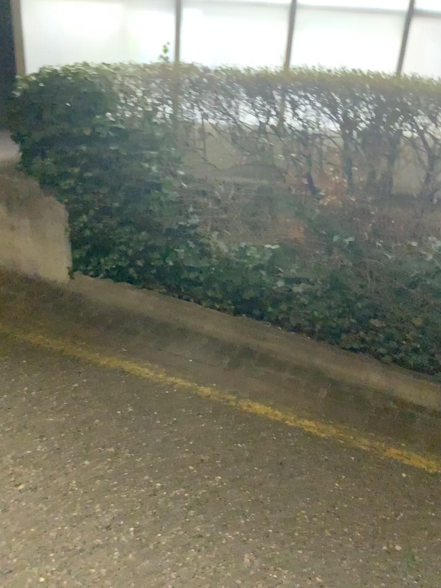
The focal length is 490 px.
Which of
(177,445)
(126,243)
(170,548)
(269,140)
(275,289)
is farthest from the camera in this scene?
(126,243)

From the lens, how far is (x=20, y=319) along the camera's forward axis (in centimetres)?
291

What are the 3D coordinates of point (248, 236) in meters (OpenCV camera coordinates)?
(0.17, -0.30, 2.92)

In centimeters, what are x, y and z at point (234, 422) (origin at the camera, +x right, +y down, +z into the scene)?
(7, 63, 227)

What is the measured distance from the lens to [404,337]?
8.58 ft

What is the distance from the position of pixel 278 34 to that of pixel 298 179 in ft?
4.06

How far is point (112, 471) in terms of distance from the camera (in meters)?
1.90

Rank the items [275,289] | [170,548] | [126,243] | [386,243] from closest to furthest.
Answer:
[170,548] < [386,243] < [275,289] < [126,243]

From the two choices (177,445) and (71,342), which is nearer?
(177,445)

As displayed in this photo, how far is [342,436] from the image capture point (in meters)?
2.25

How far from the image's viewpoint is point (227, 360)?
8.98 ft

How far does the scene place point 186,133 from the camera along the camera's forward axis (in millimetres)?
2680

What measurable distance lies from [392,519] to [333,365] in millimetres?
989

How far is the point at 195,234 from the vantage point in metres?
3.04

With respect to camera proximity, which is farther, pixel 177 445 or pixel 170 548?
pixel 177 445

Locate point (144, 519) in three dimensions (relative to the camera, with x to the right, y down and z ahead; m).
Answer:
(-0.26, 0.82, 1.72)

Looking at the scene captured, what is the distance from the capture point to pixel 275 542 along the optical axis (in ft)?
5.58

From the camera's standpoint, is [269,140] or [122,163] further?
[122,163]

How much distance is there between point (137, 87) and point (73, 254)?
1272 millimetres

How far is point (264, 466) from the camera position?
203 cm

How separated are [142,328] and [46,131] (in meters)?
1.42

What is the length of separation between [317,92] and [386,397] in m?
1.58

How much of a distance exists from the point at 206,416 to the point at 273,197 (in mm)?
1194
